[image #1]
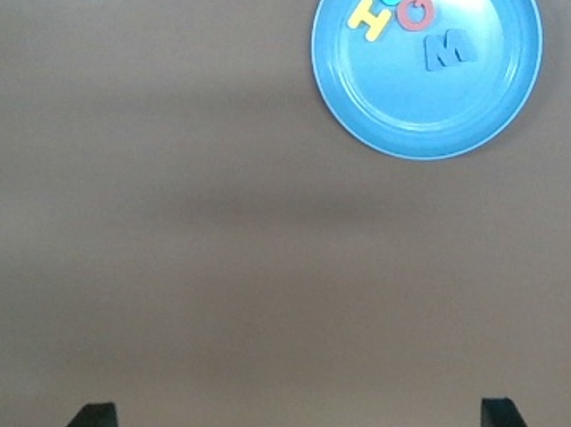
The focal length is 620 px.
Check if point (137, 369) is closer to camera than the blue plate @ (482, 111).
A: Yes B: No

B

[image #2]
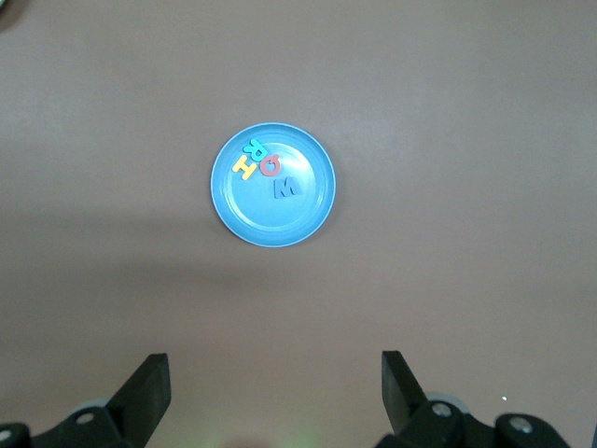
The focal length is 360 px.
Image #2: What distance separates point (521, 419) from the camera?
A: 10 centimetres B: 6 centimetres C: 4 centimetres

A

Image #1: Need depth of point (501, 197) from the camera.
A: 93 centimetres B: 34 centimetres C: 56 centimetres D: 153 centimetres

C

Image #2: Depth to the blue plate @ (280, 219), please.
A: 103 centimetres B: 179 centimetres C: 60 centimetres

C

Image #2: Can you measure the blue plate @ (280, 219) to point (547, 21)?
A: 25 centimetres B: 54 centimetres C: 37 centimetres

B

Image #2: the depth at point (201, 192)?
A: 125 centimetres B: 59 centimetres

B

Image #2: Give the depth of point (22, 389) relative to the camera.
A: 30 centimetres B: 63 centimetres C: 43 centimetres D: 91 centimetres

B

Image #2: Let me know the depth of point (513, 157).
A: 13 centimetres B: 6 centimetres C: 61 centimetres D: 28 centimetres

C

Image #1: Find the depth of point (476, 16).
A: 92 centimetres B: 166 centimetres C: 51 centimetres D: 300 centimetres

C

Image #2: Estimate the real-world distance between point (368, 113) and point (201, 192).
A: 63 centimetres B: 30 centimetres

B

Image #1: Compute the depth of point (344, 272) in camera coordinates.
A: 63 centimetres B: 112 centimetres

A

